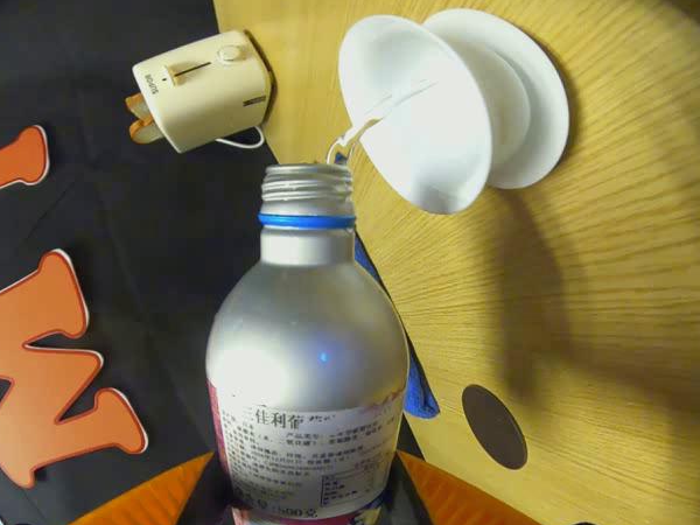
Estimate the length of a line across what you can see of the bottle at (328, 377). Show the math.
True span ≈ 5.4 cm
Edge pixels: (208, 377), (405, 377)
Span in the image = 405 - 208 = 197 px
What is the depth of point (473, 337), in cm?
27.7
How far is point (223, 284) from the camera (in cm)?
54.6
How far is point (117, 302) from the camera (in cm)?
52.2
